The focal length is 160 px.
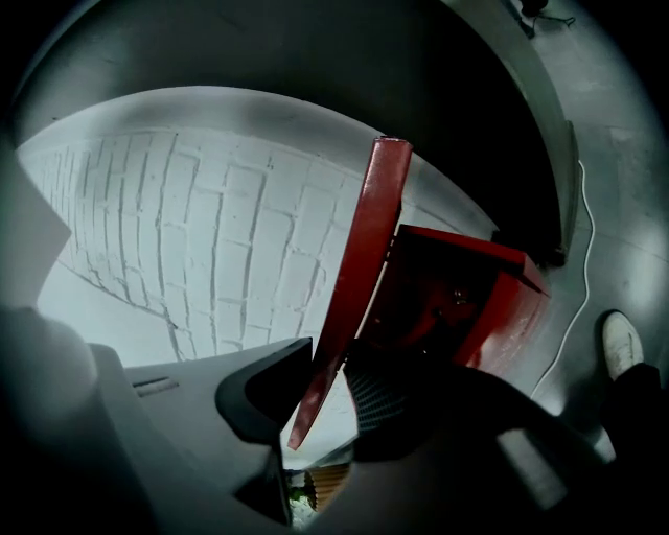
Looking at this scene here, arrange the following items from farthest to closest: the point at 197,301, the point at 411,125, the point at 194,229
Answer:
the point at 197,301 > the point at 194,229 > the point at 411,125

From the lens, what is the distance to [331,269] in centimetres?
29.2

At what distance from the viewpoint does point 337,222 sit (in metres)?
0.261

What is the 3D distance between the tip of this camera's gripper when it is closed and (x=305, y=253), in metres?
0.187

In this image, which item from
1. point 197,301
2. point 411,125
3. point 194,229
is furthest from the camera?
point 197,301

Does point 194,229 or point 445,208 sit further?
point 445,208

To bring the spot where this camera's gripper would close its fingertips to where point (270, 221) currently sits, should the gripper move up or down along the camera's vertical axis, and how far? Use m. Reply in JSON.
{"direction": "up", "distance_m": 0.125}

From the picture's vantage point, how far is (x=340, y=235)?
0.271 meters

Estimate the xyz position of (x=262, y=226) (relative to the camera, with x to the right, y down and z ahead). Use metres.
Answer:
(-0.119, -0.064, 0.240)

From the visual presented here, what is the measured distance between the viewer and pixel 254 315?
11.70 inches

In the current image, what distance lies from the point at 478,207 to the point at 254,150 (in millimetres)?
470

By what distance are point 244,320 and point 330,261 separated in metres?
0.223

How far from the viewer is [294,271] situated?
11.03 inches

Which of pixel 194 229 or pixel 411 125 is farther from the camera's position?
pixel 194 229

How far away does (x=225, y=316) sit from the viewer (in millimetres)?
285

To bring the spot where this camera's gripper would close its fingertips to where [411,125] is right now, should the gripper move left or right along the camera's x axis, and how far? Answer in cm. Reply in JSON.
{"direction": "right", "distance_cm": 10.4}

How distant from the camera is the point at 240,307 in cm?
28.5

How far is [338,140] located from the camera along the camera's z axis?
199 millimetres

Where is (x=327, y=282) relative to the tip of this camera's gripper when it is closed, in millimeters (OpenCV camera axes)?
(-9, -19, 195)

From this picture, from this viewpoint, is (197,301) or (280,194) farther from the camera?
(197,301)

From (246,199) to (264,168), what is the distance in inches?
2.19

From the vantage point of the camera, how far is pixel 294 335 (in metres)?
0.336

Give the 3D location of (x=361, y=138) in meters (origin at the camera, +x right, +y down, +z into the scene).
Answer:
(0.038, -0.188, 0.196)

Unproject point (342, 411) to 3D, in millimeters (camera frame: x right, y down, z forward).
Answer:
(27, 594, 505)

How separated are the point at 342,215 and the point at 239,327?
1.032 ft

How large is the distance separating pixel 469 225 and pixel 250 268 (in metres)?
0.483

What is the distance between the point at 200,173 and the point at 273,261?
0.194 meters
